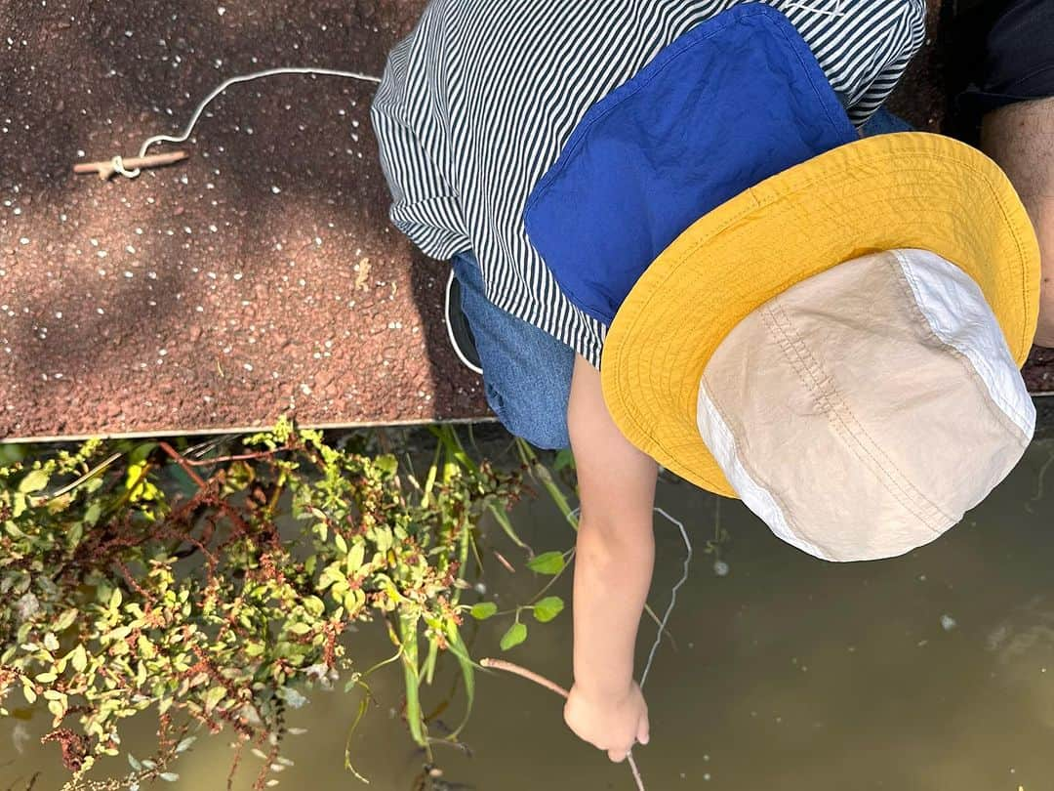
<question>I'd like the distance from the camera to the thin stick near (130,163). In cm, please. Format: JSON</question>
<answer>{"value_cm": 114.7}</answer>
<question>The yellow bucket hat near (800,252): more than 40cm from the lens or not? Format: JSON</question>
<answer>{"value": true}</answer>
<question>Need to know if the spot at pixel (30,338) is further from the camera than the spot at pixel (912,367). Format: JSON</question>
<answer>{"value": true}</answer>
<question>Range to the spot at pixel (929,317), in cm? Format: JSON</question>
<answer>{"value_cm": 61.4}</answer>
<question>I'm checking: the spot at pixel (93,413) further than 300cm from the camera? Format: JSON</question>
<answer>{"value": false}</answer>
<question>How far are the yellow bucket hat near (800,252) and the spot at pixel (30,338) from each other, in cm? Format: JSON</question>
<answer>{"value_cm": 84.6}</answer>
